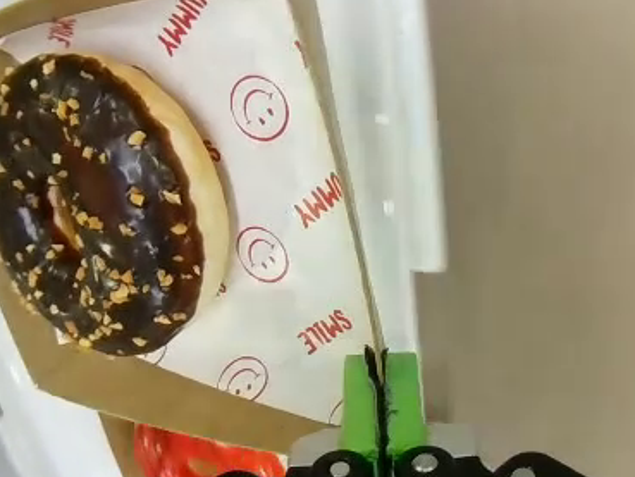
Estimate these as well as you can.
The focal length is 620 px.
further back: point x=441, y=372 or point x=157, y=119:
point x=441, y=372
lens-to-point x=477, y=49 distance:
26 cm
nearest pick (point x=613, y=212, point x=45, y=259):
point x=45, y=259
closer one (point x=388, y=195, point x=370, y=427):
point x=370, y=427
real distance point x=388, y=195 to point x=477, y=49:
8 cm
